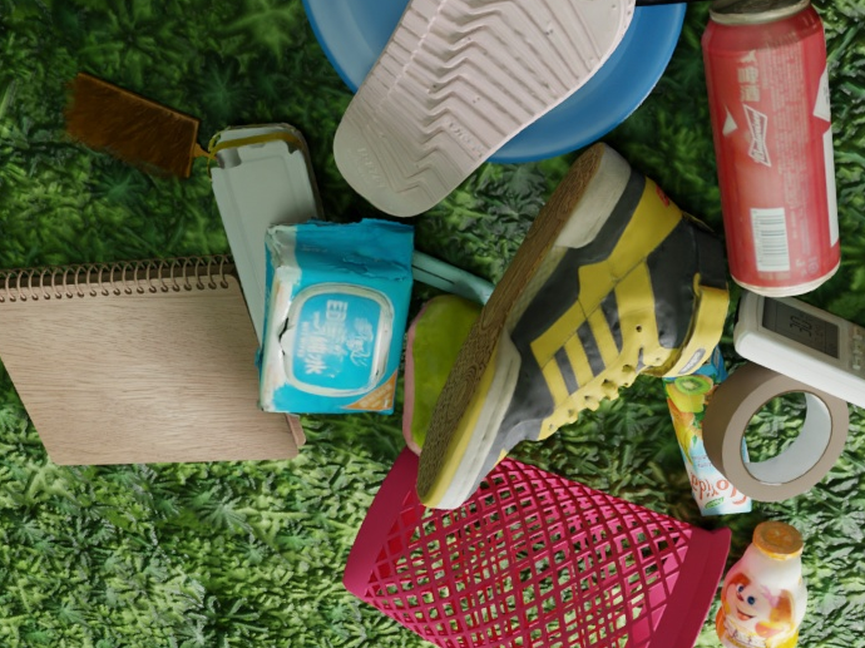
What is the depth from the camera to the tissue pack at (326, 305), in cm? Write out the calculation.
Edges: (334, 222), (334, 413)
Real size parallel to the image plane ≈ 12.3 cm
Size in pixels = 413 − 222 = 191 px
Focal length ≈ 1150 px
Distance = focal length × real size / size in pixels = 1150 × 12.3 / 191 = 74.1 cm
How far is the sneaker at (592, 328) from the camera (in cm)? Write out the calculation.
Edges: (632, 166), (426, 508)
Real size parallel to the image plane ≈ 24.2 cm
Size in pixels = √((632 − 426)² + (508 − 166)²) = 399 px
Distance = focal length × real size / size in pixels = 1150 × 24.2 / 399 = 69.7 cm
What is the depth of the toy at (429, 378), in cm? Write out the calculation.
Edges: (470, 300), (407, 446)
Real size parallel to the image plane ≈ 10.5 cm
Size in pixels = √((470 − 407)² + (446 − 300)²) = 159 px
Distance = focal length × real size / size in pixels = 1150 × 10.5 / 159 = 75.9 cm
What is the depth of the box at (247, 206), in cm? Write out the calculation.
Edges: (218, 134), (259, 345)
Real size parallel to the image plane ≈ 14.5 cm
Size in pixels = √((259 − 218)² + (345 − 134)²) = 215 px
Distance = focal length × real size / size in pixels = 1150 × 14.5 / 215 = 77.6 cm
